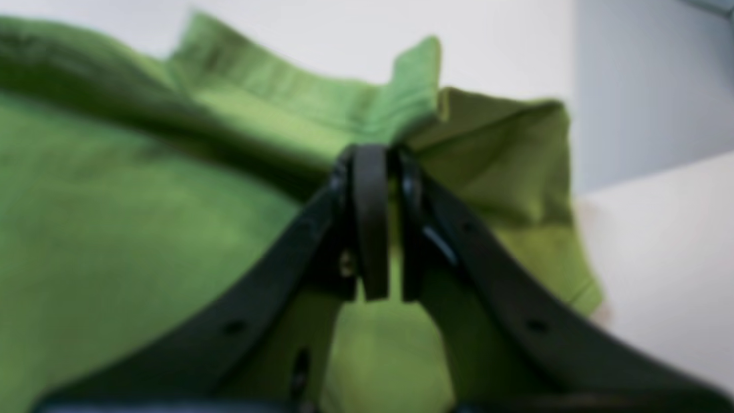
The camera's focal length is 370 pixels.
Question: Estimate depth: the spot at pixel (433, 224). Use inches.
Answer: 3.4 inches.

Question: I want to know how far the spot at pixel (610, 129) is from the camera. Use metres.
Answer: 0.203 metres.

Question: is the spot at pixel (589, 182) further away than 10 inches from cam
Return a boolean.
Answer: False

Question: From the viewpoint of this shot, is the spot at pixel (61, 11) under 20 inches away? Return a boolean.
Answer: True

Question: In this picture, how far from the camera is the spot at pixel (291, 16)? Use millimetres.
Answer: 213 millimetres.

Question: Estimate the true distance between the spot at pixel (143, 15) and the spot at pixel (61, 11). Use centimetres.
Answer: 4.1 centimetres.

